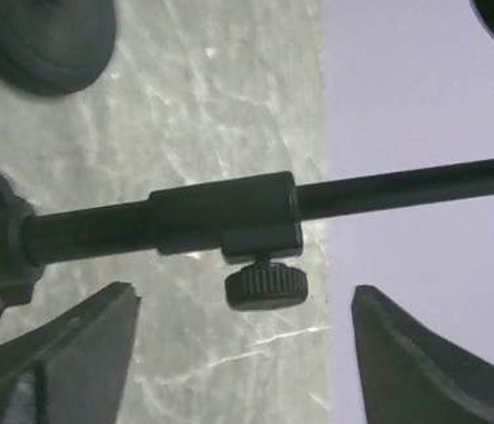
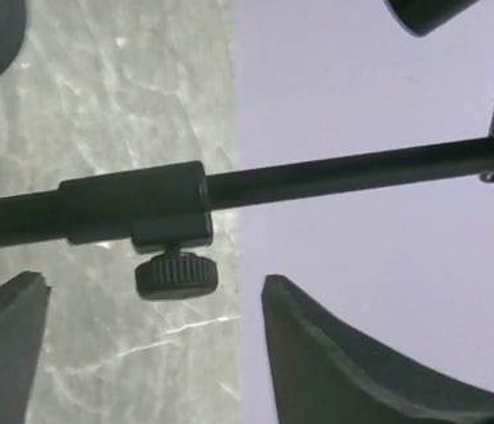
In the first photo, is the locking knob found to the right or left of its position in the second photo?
Right
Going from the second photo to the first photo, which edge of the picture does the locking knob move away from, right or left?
Left
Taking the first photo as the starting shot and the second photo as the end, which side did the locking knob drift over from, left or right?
Right
